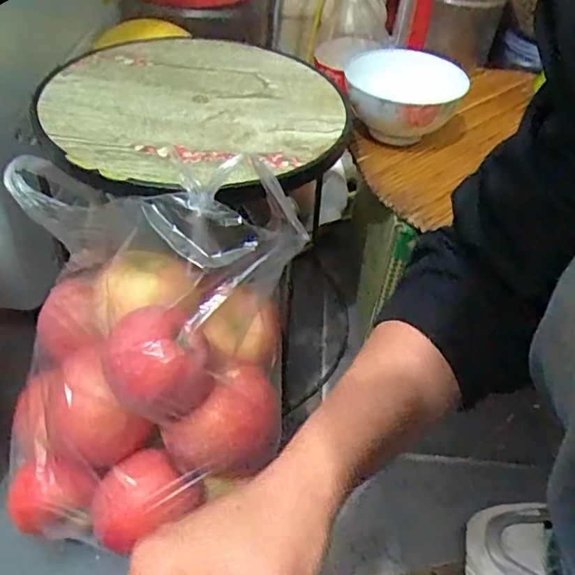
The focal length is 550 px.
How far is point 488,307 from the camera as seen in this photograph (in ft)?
1.082

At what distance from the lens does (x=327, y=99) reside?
543mm

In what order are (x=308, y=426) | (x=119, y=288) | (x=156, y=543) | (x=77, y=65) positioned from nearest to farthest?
(x=156, y=543)
(x=308, y=426)
(x=119, y=288)
(x=77, y=65)

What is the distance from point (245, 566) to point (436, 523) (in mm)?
389

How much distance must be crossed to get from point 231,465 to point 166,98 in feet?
1.058

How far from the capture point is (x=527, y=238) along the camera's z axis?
11.93 inches

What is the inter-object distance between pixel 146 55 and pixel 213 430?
0.390m

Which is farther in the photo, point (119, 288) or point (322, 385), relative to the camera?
point (322, 385)

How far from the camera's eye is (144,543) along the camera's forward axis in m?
0.223

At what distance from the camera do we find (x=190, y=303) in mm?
390

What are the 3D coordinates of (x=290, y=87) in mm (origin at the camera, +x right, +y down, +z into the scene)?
(3, -199, 553)

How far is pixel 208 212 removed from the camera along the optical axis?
15.22 inches

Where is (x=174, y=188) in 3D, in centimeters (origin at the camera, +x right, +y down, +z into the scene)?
(-8.1, -7.1, 39.9)

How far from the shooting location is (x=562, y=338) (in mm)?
238

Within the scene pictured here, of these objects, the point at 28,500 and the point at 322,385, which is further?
the point at 322,385

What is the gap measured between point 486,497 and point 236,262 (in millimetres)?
377

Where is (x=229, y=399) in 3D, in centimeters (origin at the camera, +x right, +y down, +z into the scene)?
(-4.4, 8.5, 42.3)

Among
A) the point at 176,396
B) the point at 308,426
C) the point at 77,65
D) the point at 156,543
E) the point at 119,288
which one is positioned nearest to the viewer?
the point at 156,543

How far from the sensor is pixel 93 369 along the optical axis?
1.381 feet

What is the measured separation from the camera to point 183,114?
1.615 ft

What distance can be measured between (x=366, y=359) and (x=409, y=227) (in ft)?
0.735

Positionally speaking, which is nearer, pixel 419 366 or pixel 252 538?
pixel 252 538

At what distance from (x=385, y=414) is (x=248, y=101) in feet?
1.118
